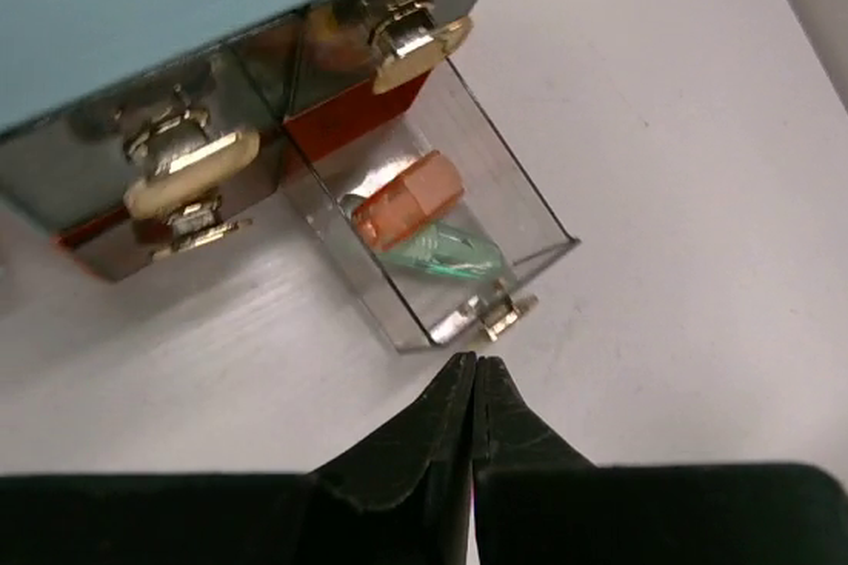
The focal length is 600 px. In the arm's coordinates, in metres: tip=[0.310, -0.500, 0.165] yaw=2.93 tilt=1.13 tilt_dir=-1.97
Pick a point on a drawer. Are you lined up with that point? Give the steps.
Drawer: at (453, 280)
Spot straight below the gripper: (363, 395)
Gap right in the picture ≈ 0.043 m
Gap up in the picture ≈ 0.058 m
Picture right, in the arm's axes = (cos(yaw), sin(yaw)) = (cos(2.93), sin(2.93)) = (-0.978, 0.210)
Picture up, in the arm's axes = (-sin(yaw), cos(yaw)) = (-0.210, -0.978)
Move = gap right · picture right + gap up · picture up = 0.043 · (-0.978, 0.210) + 0.058 · (-0.210, -0.978) = (-0.054, -0.048) m
Goal = tip + move = (0.310, -0.500) + (-0.054, -0.048) = (0.256, -0.548) m
Distance to move = √((-0.054)² + (-0.048)²) = 0.072 m
Lined up (within 0.02 m)? 0.072 ≥ 0.02, so no
